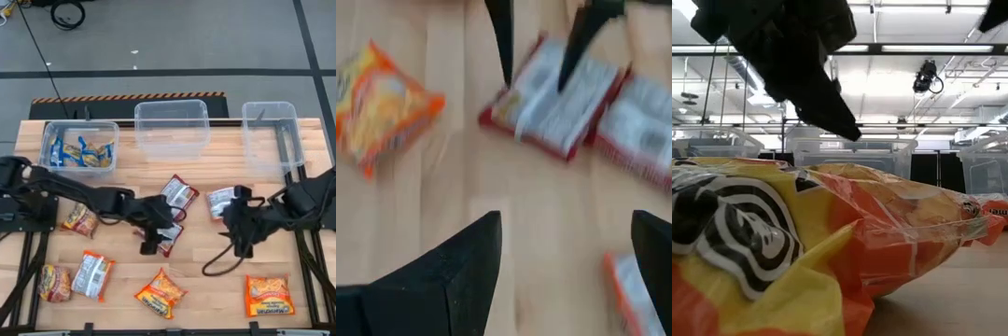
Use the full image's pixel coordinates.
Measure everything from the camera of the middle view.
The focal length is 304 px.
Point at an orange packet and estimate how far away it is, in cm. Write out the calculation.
Pixel: (368, 107)
Edges: (341, 149), (402, 71)
Apparent span = √((402 − 341)² + (149 − 71)²) = 99 px
Real span ≈ 10.3 cm
Depth = focal length × real span ÷ apparent span = 304 × 10.3 ÷ 99 = 31.6 cm
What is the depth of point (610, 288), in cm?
29.9
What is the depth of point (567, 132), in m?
0.316
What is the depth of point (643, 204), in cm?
33.0
